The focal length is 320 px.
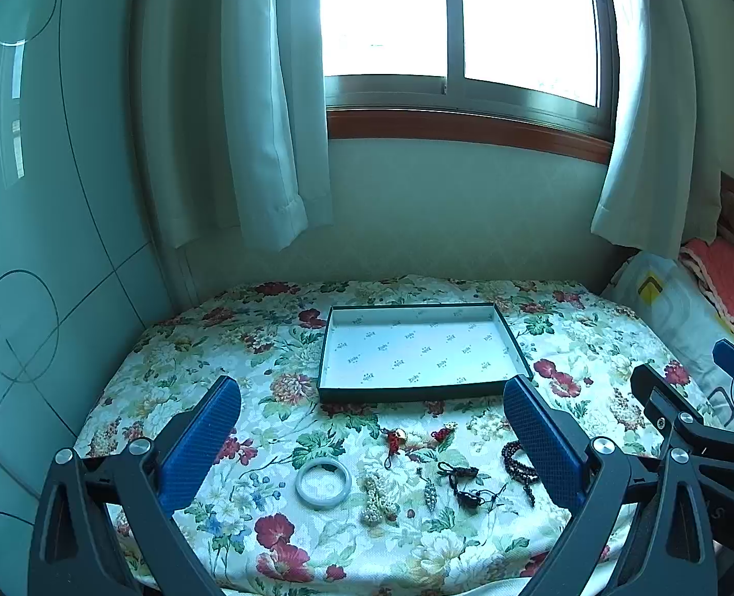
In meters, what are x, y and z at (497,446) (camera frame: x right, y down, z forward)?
(0.176, 0.202, 0.370)

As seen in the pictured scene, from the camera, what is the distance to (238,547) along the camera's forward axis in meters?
0.25

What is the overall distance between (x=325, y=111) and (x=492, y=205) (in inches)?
18.44

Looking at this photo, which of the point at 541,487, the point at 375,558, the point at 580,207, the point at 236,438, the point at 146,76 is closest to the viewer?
the point at 375,558

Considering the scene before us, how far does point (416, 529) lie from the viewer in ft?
0.93

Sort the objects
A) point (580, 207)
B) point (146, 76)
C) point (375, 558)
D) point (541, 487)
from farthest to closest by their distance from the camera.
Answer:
point (580, 207), point (146, 76), point (541, 487), point (375, 558)

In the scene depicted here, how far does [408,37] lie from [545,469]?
36.63 inches

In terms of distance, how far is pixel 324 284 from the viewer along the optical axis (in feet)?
2.57

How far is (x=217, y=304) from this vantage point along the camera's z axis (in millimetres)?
714

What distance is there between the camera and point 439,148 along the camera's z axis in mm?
676

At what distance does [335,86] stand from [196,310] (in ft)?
2.25

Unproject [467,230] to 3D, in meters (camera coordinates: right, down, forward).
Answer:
(0.261, -0.175, 0.782)

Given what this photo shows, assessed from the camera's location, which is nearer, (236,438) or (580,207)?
(236,438)

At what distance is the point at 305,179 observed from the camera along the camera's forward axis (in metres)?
0.61

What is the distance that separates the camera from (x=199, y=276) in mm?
851

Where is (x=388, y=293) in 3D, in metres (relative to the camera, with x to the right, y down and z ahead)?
(0.049, -0.011, 0.715)

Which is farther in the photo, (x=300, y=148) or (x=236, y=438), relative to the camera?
(x=300, y=148)

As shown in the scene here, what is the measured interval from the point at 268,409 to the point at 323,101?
1.922 feet

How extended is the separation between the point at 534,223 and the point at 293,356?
701 mm

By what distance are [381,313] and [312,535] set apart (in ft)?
1.36

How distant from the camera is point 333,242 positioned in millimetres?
792

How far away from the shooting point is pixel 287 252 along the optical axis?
0.80 m

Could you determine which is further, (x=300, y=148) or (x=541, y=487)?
(x=300, y=148)
